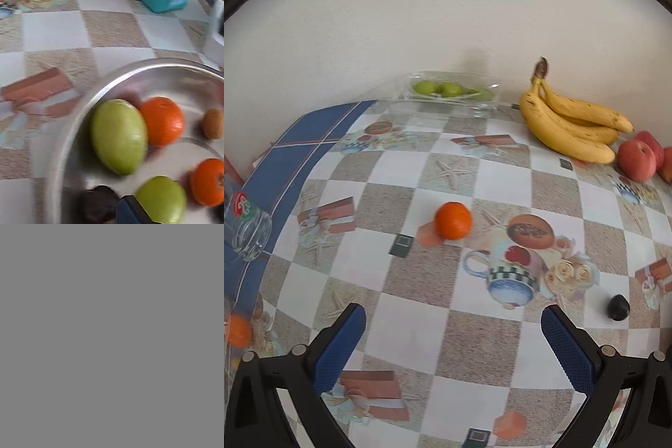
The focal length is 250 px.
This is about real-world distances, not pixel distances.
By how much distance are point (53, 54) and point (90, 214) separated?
15.0 centimetres

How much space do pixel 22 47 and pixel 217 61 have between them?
0.739 feet

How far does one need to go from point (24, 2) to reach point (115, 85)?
16.8cm

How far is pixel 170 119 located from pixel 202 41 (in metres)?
0.17

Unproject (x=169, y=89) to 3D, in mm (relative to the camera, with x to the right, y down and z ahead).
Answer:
(54, -21, 222)

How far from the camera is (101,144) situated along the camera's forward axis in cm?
16.4

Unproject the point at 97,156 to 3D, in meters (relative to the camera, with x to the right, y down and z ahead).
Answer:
(-0.011, 0.033, 0.183)

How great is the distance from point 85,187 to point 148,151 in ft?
0.21

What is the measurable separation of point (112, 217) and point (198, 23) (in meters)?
0.28

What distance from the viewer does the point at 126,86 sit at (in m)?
0.20

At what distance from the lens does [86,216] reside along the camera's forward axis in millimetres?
152

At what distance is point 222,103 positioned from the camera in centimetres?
23.0

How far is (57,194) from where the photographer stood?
5.42 inches

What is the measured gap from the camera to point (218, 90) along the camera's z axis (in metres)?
0.23

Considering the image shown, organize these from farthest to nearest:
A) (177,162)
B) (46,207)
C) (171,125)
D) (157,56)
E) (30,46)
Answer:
(157,56) → (30,46) → (177,162) → (171,125) → (46,207)

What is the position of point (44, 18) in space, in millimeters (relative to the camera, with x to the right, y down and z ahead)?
(-69, -105, 252)

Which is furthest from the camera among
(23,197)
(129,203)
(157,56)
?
(157,56)

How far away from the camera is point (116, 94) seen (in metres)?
0.19

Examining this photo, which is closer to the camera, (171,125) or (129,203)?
(129,203)

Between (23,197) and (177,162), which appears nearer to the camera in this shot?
(23,197)

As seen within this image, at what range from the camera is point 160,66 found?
20.7cm

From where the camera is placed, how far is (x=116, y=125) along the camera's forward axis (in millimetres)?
161
